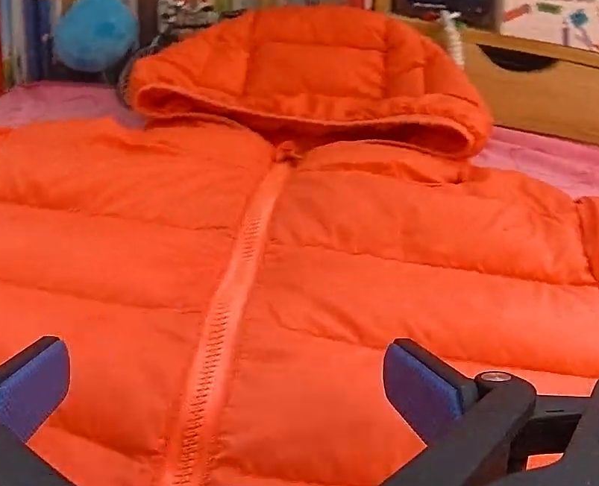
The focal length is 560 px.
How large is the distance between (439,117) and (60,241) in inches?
9.16

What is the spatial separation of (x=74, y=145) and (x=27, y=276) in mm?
106

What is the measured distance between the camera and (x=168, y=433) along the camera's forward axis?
0.16 m

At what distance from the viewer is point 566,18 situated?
40.8cm

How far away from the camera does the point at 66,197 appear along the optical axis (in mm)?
253

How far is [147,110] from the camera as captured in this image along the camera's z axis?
1.160 feet

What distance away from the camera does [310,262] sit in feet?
0.76

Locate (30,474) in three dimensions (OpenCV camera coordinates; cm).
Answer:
(-3.3, 3.0, 6.0)

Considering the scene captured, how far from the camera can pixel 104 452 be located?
6.04 inches

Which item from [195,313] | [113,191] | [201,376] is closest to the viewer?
[201,376]

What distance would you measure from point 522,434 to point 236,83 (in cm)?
37.0

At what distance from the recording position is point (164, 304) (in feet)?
0.67

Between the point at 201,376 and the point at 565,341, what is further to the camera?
the point at 565,341

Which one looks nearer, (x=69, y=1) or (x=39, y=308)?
(x=39, y=308)

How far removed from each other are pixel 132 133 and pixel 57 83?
0.799 ft

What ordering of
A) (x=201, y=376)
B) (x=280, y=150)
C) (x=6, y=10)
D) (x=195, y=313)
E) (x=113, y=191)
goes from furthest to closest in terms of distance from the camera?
(x=6, y=10) > (x=280, y=150) > (x=113, y=191) > (x=195, y=313) > (x=201, y=376)

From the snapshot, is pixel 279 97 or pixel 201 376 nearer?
pixel 201 376

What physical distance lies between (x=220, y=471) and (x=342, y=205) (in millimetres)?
145

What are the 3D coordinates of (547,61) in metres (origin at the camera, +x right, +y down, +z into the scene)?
(0.218, -0.151, 0.431)

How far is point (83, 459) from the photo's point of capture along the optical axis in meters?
0.15

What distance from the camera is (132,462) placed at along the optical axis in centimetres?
15.3

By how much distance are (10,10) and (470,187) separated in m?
0.45

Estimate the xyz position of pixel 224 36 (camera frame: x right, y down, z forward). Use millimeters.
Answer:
(-58, -165, 422)
